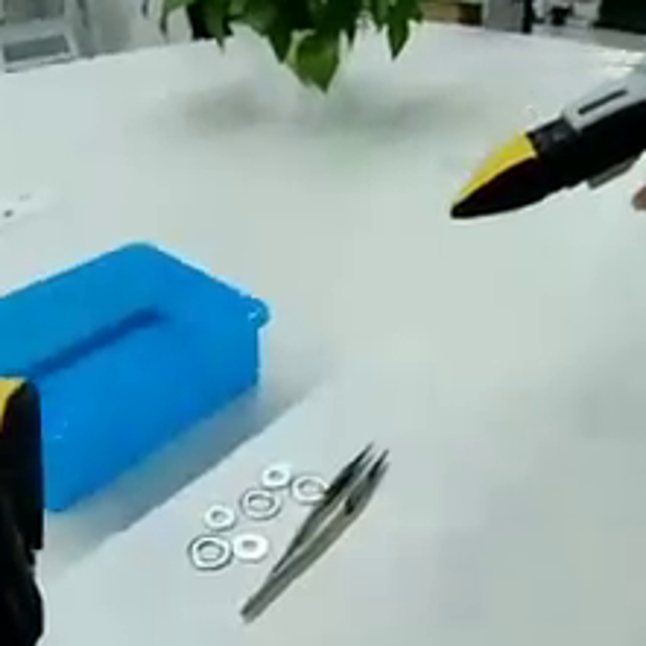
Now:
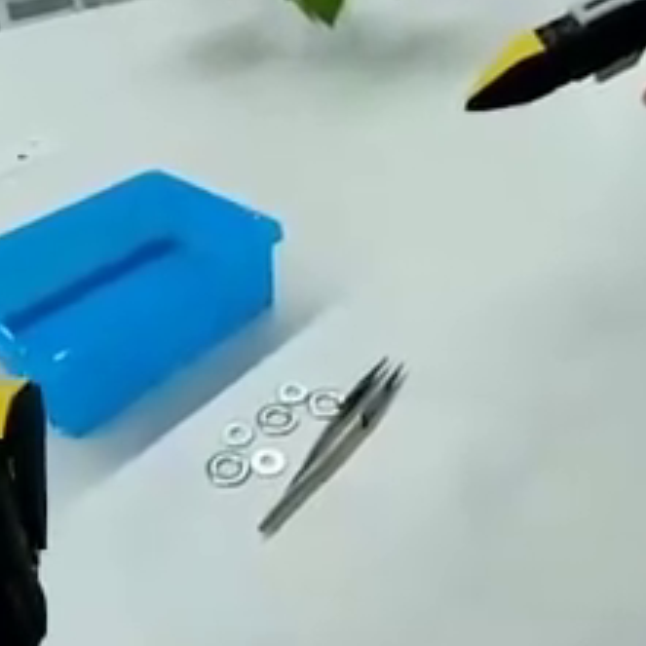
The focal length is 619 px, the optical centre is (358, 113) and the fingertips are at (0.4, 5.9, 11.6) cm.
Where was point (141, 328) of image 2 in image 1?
[125, 406]
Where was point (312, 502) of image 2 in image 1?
[295, 587]
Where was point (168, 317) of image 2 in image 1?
[152, 395]
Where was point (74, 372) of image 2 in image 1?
[59, 441]
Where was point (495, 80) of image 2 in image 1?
[484, 185]
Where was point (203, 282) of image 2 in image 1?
[187, 356]
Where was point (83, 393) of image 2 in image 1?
[66, 464]
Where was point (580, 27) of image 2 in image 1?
[573, 133]
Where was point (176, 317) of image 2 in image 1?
[161, 390]
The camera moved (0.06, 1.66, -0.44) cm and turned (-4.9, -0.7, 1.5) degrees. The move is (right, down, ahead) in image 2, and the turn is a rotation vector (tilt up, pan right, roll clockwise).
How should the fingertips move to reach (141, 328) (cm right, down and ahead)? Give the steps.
Same point in image 1: (125, 406)
Lens distortion: too large to triangulate
Depth by eye ≈ 26.6 cm
Right of the camera ≈ -10.2 cm
Down from the camera ≈ 10.1 cm
From the fingertips = (right, down, depth) - fingertips = (-10.2, 10.1, 26.6) - (0.4, 5.9, 11.6) = (-10.6, 4.2, 15.0) cm
Between the fingers? no
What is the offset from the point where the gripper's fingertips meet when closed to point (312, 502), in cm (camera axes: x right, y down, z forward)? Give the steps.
Same point in image 1: (295, 587)
Lens distortion: too large to triangulate
Depth by eye ≈ 22.3 cm
Right of the camera ≈ -1.9 cm
Down from the camera ≈ 16.4 cm
From the fingertips = (right, down, depth) - fingertips = (-1.9, 16.4, 22.3) - (0.4, 5.9, 11.6) = (-2.3, 10.5, 10.7) cm
Between the fingers? no
